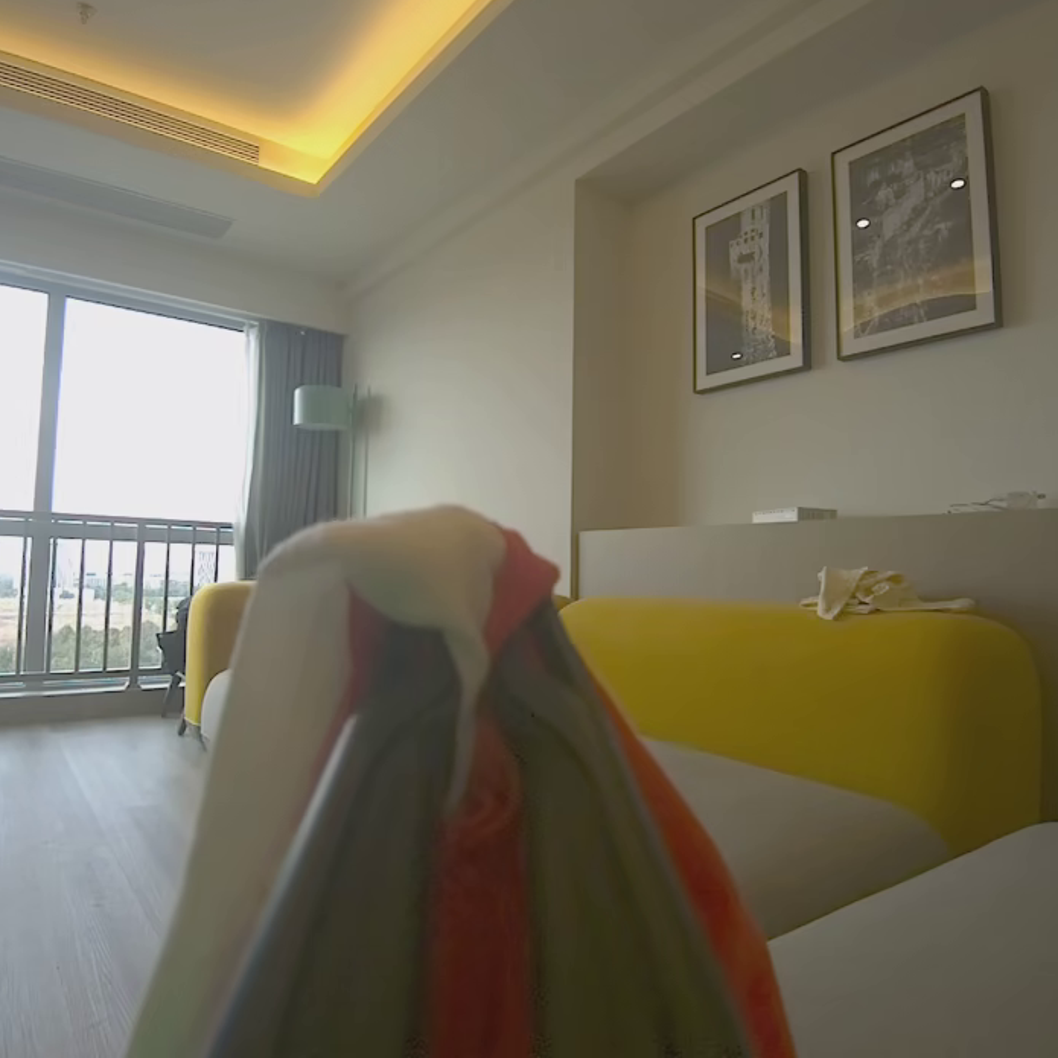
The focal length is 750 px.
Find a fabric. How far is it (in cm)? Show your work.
Location: (289, 352)
Endpoints: (252, 449), (338, 454)
Apparent size = sqrt((338 - 252)^2 + (454 - 449)^2) = 86 px
Actual size: about 40.8 cm
Depth = focal length * actual size / apparent size = 750 * 40.8 / 86 = 355.8 cm
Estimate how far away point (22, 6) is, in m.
2.20
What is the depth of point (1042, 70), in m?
1.65
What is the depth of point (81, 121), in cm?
250.4
